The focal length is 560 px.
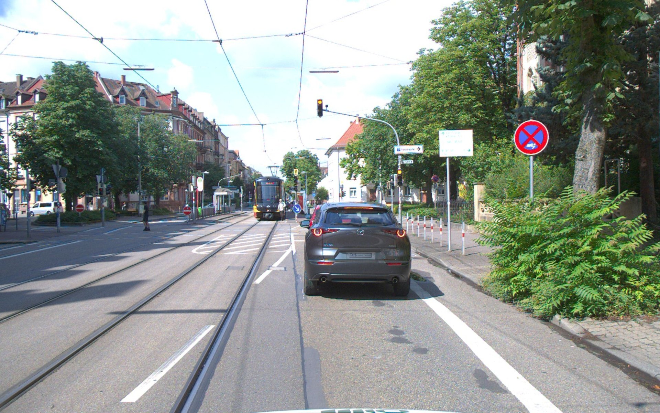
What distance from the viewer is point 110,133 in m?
50.2

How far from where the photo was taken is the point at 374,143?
4799cm

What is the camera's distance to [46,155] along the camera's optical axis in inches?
1831

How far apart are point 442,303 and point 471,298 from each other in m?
0.82

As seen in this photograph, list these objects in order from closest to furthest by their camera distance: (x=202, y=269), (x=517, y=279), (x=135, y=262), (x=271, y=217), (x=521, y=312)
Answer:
(x=521, y=312) → (x=517, y=279) → (x=202, y=269) → (x=135, y=262) → (x=271, y=217)

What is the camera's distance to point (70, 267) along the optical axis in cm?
1412

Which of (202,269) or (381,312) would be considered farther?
(202,269)

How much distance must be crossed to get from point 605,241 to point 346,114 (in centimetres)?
2176

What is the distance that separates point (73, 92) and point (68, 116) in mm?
2005

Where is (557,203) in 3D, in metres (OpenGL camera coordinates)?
(3.21, -0.01, -8.04)

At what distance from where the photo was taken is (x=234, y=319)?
23.7 ft

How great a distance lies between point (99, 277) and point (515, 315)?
28.2ft

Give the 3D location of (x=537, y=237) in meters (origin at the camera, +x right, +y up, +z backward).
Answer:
(3.23, -0.52, -8.90)

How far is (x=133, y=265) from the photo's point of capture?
14072 millimetres

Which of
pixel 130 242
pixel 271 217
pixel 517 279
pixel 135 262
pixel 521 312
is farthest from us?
pixel 271 217

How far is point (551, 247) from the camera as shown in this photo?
27.5ft

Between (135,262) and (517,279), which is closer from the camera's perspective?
(517,279)

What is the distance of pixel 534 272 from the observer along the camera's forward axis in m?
8.63

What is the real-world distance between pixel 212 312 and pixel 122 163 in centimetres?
5059

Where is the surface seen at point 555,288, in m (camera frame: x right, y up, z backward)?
(3.19, -1.18, -8.04)

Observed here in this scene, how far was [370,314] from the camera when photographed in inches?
307

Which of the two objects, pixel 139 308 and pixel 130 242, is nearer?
pixel 139 308

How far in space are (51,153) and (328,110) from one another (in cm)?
2957
